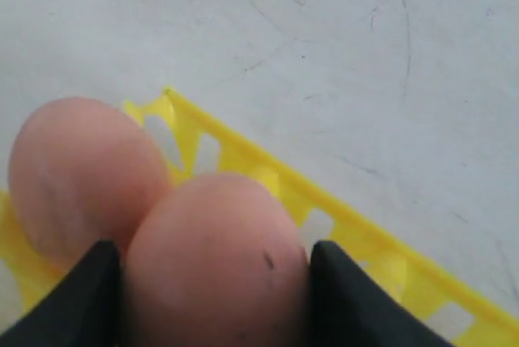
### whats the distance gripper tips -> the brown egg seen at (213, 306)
~2.7 centimeters.

